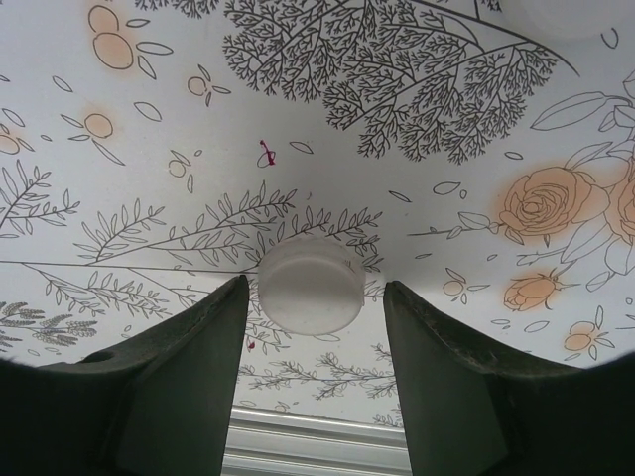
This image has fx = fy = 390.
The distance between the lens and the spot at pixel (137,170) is 5 in.
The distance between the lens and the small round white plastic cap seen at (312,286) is 6 in.
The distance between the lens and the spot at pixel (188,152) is 5 in.
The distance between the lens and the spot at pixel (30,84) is 5 in.
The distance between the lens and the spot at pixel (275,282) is 6 in.
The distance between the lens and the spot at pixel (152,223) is 6 in.
